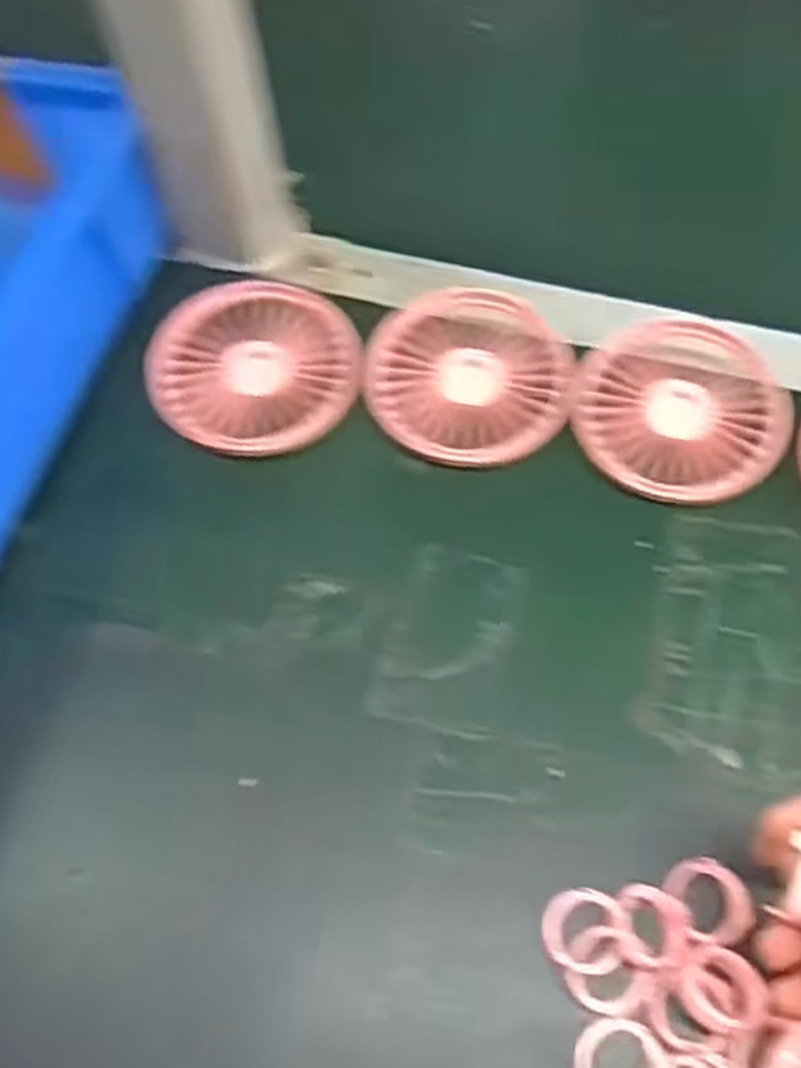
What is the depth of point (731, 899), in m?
0.342
